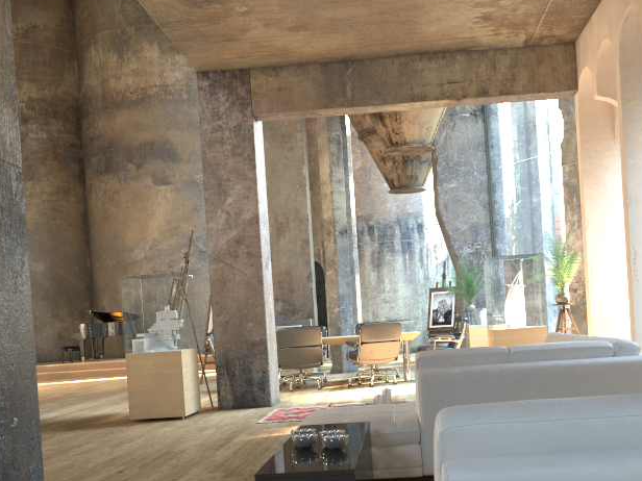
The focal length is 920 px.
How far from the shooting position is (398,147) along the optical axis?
1490 cm

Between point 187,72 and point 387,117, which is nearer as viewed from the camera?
point 387,117

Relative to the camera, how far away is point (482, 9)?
29.9 ft

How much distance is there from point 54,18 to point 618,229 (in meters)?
20.2

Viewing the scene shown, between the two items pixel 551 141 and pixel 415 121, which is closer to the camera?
pixel 415 121

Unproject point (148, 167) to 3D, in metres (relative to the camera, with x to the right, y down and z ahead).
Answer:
(-4.51, -1.89, 24.53)

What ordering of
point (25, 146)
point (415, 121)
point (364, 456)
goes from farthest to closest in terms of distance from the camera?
point (25, 146)
point (415, 121)
point (364, 456)

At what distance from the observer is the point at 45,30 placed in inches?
1026

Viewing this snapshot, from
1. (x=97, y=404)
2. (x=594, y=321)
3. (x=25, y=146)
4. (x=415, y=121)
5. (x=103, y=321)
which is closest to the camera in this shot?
(x=594, y=321)

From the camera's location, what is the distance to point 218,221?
1056 cm

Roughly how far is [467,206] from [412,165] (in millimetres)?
2952

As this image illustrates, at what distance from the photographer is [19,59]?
2552 centimetres

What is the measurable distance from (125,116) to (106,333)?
5.91 meters

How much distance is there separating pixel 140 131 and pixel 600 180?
1653cm

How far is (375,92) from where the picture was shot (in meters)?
10.5

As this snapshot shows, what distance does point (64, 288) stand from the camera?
25.4m

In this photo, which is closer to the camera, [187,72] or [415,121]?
[415,121]

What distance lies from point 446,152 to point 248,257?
7317mm

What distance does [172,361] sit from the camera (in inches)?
376

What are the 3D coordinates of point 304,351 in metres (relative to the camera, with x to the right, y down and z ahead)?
(-0.22, 1.52, 12.48)

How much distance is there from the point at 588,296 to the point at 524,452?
8822 mm

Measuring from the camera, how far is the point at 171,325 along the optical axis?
25.4 meters

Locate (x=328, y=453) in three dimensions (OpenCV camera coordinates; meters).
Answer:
(0.03, 0.88, 3.72)
